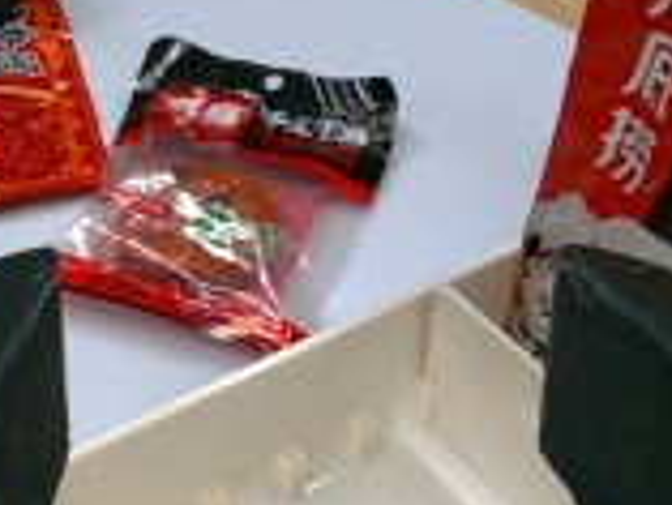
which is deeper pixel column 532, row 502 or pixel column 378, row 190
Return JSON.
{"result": "pixel column 378, row 190"}

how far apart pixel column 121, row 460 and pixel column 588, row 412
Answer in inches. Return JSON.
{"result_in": 6.1}

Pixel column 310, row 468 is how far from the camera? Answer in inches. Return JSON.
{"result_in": 10.7}

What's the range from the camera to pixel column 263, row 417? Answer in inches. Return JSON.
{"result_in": 9.8}

